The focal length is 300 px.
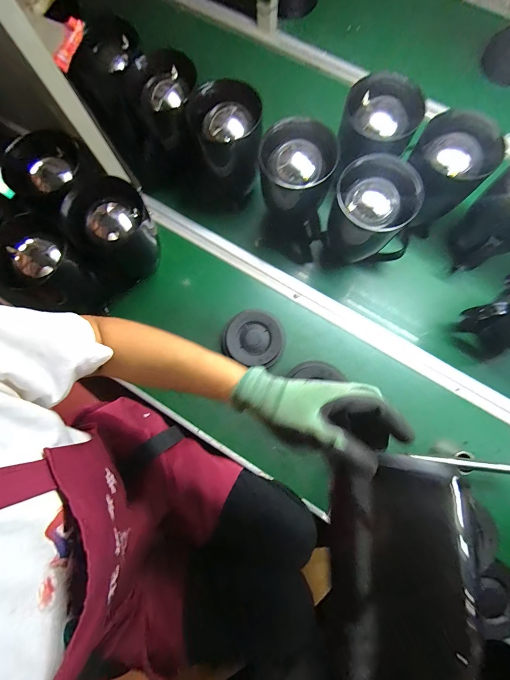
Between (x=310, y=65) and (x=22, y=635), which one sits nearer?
(x=22, y=635)

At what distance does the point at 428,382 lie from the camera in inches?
23.40

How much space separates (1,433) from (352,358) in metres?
0.549

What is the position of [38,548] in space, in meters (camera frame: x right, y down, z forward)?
(-0.167, 0.160, 0.230)

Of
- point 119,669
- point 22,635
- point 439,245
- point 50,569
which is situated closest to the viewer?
point 22,635

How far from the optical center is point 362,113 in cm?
52.6

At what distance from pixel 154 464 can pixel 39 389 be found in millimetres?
266

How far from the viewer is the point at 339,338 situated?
2.037ft

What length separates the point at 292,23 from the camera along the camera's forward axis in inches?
30.44

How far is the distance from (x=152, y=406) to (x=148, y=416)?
0.96 inches

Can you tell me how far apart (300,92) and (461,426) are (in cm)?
86.2

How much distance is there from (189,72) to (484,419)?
85.6 centimetres

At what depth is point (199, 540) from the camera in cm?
50.5

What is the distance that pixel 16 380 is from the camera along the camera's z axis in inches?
9.58

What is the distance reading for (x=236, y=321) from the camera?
60.4 cm

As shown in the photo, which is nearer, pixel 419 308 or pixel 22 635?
pixel 22 635

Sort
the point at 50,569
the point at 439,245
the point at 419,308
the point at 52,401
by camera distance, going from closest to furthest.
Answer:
1. the point at 50,569
2. the point at 52,401
3. the point at 439,245
4. the point at 419,308

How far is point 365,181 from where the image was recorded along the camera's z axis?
495 millimetres

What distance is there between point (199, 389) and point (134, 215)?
0.349 m

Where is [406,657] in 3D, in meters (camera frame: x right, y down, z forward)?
(0.130, 0.273, 0.257)

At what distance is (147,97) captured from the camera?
0.560m

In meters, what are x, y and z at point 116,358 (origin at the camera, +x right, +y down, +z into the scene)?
(-0.168, 0.022, 0.362)

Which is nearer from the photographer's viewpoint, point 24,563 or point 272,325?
point 24,563
